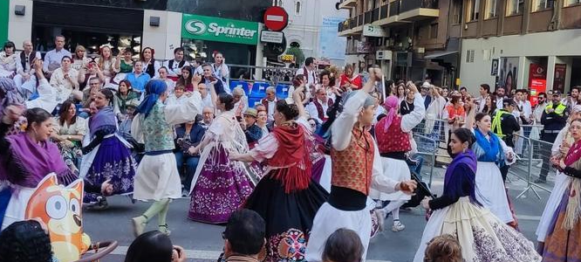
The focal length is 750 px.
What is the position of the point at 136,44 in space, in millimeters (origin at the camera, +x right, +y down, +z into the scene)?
(-4793, -2732, 24149)

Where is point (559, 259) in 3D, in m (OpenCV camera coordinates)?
(2.91, 1.40, 7.88)

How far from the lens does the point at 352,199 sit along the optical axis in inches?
264

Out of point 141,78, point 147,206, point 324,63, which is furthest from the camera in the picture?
point 324,63

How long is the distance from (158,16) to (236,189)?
1459cm

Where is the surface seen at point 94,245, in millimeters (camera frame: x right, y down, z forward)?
(-1358, 801, 5436)

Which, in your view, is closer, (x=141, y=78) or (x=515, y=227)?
(x=515, y=227)

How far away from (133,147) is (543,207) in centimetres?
672

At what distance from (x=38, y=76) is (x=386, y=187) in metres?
6.02

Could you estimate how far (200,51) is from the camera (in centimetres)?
2478

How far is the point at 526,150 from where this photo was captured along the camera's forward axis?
14.0m

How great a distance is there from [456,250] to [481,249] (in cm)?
233

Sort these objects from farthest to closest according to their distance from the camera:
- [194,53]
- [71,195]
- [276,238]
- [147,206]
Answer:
[194,53] → [147,206] → [276,238] → [71,195]

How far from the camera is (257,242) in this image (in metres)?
4.40

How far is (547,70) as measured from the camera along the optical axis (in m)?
24.6

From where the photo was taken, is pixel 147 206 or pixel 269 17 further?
pixel 269 17

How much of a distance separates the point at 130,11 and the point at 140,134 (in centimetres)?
1443

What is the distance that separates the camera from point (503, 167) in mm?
10195

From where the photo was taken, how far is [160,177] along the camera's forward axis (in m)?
9.03

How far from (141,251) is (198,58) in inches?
822

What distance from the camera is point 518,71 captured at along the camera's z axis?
26674 millimetres

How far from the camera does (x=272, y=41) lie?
25.8 m

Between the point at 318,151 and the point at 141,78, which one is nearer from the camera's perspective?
the point at 318,151
